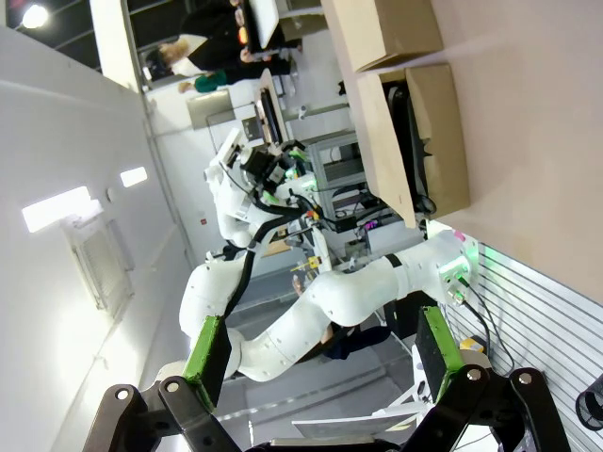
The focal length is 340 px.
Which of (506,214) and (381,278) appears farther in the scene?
(381,278)

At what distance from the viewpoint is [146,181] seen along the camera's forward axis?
4503 mm

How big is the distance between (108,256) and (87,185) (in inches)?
27.40

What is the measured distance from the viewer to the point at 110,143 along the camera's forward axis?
348.4cm

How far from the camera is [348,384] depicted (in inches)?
161.08

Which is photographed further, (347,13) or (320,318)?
(320,318)

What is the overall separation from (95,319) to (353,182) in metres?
2.231

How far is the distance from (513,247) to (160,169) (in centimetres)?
568.3

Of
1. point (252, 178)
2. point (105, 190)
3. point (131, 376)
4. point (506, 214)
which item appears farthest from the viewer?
point (105, 190)

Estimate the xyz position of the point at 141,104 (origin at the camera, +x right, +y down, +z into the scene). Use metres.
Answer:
(-2.689, -2.184, 5.061)

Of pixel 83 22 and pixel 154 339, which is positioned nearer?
pixel 154 339

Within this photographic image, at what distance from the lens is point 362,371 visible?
13.943ft

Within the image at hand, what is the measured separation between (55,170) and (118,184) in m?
1.284

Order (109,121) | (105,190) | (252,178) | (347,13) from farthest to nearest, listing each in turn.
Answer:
(109,121)
(105,190)
(252,178)
(347,13)

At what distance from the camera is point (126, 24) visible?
15.022ft

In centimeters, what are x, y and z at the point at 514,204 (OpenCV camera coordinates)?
(30.2, -4.1, 42.1)

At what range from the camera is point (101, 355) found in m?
2.135

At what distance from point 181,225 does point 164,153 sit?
1275 millimetres

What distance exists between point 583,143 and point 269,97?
2.180m

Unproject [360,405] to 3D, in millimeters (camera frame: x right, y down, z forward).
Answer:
(726, 2125, 3852)

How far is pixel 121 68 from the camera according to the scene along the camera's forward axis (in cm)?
474.7

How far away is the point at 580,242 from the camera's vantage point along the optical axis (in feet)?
1.025

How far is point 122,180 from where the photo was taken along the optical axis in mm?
3652
